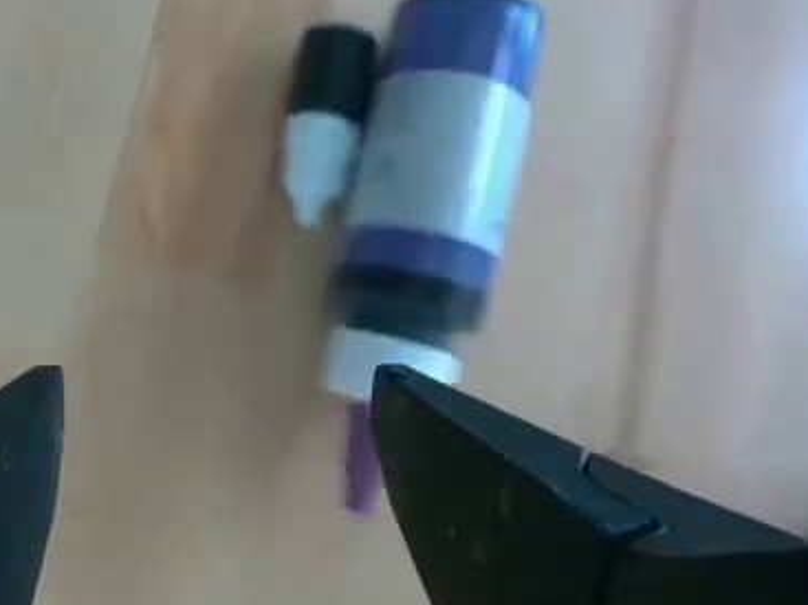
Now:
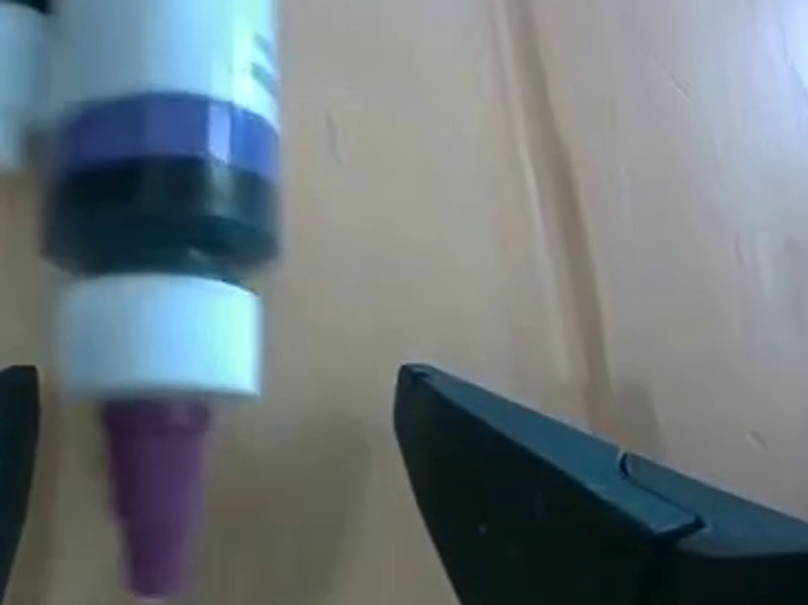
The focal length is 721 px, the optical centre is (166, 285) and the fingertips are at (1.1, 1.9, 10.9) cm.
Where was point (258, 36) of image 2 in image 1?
[502, 201]
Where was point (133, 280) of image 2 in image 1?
[389, 339]
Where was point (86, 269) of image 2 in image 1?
[355, 320]
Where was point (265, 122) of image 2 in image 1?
[489, 258]
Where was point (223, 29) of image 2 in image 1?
[483, 198]
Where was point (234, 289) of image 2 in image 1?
[445, 356]
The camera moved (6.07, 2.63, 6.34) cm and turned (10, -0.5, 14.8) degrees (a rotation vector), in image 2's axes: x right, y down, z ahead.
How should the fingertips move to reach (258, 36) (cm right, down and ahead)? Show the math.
Match in image 1: (502, 201)
Lens distortion: small
With the camera's turn undone = (502, 201) rotated by (-10, 0.5, -14.8) degrees = (488, 243)
Parallax in x = 488 − 258 = 230 px
Pixels from centre = 488 − 166 = 322 px
Depth = (focal length × move right − pixels from centre × move ahead) / parallax = (721 × 6.07 − 322 × 6.34) / 230 = (4376.47 − 2041.48) / 230 = 2334.99 / 230 = 10.2 cm
Right of the camera = (x − centre x) × depth / focal length = (258 − 166) × 10.2 / 721 = 1.3 cm
Down from the camera = (y − centre y) × depth / focal length = (36 − 285) × 10.2 / 721 = -3.5 cm
Offset = (right, down, depth) − fingertips = (1.3, -3.5, 10.2) − (1.1, 1.9, 10.9) = (0.2, -5.4, -0.7) cm
If I closed now, would that point be between the fingertips? no
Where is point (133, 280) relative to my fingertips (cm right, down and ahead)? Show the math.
Match in image 1: (389, 339)
Lens distortion: small
With the camera's turn undone = (389, 339) rotated by (-10, 0.5, -14.8) degrees = (424, 405)
Parallax in x = 424 − 133 = 291 px
Pixels from centre = 424 − 166 = 258 px
Depth = (focal length × move right − pixels from centre × move ahead) / parallax = (721 × 6.07 − 258 × 6.34) / 291 = (4376.47 − 1635.72) / 291 = 2740.75 / 291 = 9.4 cm
Right of the camera = (x − centre x) × depth / focal length = (133 − 166) × 9.4 / 721 = -0.4 cm
Down from the camera = (y − centre y) × depth / focal length = (280 − 285) × 9.4 / 721 = -0.1 cm
Offset = (right, down, depth) − fingertips = (-0.4, -0.1, 9.4) − (1.1, 1.9, 10.9) = (-1.5, -2.0, -1.5) cm
If I closed now, would that point be between the fingertips? no
